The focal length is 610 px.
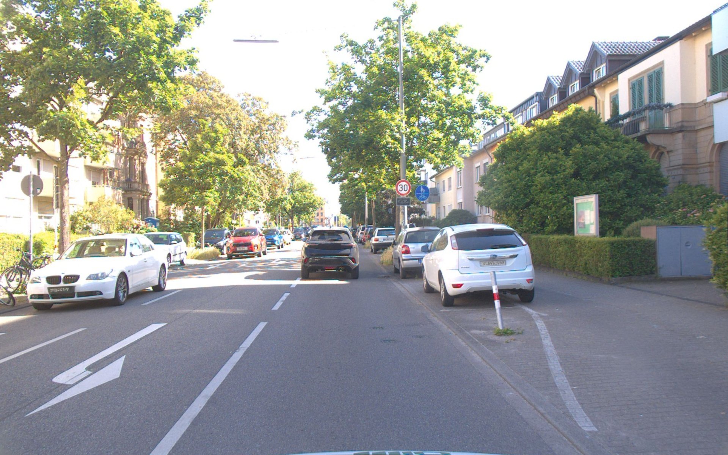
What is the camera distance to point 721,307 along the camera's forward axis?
9510mm

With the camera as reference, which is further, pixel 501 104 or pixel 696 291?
pixel 501 104

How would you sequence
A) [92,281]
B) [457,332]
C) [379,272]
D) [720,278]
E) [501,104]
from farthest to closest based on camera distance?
[501,104], [379,272], [92,281], [720,278], [457,332]

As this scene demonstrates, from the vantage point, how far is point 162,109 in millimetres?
20825

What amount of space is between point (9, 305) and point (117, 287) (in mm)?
2947

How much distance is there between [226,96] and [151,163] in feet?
44.8

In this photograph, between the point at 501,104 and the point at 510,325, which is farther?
the point at 501,104

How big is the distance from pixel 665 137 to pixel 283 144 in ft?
130

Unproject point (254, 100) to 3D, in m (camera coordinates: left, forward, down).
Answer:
(11.16, 59.32, -11.39)

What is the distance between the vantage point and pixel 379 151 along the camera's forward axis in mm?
25238

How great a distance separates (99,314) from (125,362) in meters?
5.38

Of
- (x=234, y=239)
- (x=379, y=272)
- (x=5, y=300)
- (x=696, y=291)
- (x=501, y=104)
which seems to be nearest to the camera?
(x=696, y=291)

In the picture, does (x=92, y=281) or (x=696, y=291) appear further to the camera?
(x=92, y=281)

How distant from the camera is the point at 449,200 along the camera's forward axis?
7481cm

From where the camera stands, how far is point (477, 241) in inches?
445

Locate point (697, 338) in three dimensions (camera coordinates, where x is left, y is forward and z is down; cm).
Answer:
(-398, 745, 133)

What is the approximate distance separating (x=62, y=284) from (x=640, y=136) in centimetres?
2138

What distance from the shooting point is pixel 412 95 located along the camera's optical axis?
23779 mm

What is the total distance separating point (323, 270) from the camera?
18551mm

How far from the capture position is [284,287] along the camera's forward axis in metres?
15.8

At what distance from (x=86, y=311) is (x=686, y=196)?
56.1 feet

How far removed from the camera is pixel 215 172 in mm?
33629

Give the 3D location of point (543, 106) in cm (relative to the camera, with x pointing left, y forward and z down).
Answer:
(-1223, 4324, -791)
